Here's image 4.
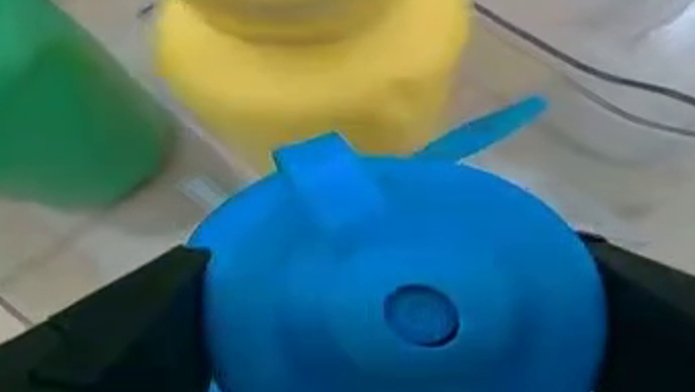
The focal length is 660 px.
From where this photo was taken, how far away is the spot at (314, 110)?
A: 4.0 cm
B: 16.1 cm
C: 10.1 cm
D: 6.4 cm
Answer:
B
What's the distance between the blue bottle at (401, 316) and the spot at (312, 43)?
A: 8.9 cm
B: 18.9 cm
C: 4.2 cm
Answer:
A
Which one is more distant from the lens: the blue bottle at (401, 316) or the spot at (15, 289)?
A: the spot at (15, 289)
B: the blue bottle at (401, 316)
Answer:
A
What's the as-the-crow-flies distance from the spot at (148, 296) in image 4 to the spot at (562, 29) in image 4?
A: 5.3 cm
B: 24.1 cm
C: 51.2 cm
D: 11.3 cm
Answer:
B
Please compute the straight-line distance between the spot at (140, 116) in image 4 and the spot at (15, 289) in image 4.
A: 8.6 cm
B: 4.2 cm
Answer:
A
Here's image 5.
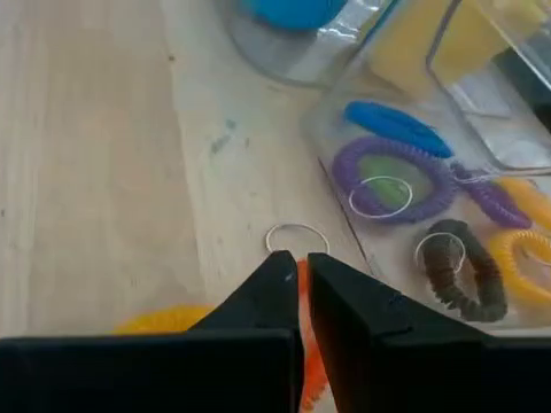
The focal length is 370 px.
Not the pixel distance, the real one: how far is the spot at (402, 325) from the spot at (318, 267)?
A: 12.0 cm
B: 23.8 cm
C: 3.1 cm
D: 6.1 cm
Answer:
C
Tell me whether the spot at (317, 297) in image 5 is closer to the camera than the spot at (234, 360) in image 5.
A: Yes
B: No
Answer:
B
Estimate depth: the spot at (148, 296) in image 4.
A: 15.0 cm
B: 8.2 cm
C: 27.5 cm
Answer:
B
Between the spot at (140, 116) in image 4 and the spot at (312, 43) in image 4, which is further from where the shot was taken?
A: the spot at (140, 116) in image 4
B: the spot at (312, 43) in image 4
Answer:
A
